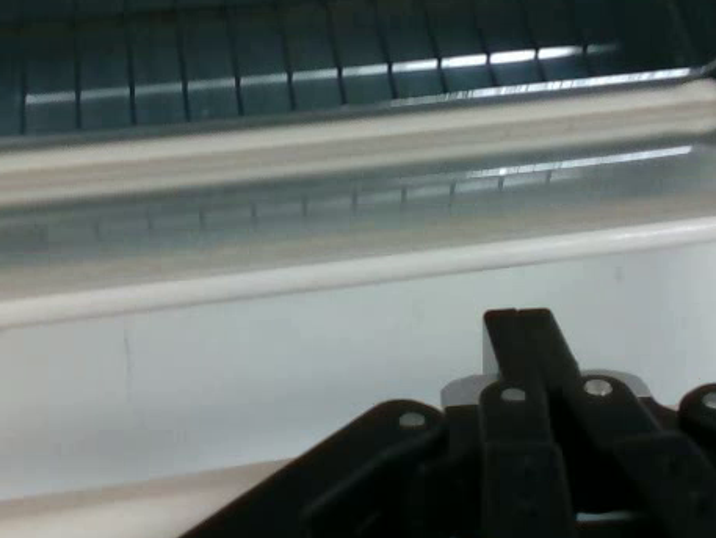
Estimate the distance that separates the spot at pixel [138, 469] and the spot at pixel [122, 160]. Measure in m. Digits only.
0.129
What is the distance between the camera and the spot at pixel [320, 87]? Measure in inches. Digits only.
18.6
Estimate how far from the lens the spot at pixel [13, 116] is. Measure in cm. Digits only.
45.0
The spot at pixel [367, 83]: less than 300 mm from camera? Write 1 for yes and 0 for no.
0
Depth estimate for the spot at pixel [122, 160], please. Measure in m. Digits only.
0.405
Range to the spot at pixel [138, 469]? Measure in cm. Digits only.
38.4
